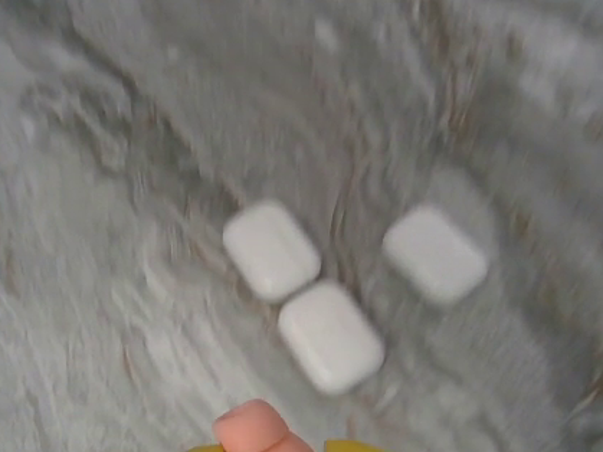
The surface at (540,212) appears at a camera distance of 36.7 cm.
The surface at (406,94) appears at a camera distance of 40.5 cm.
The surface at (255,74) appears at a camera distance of 41.0 cm.
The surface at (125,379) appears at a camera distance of 31.3 cm.
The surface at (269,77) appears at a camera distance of 40.9 cm.
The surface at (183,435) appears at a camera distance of 30.0 cm.
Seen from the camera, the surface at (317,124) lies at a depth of 39.3 cm.
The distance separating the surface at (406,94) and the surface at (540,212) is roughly 12.1 cm.
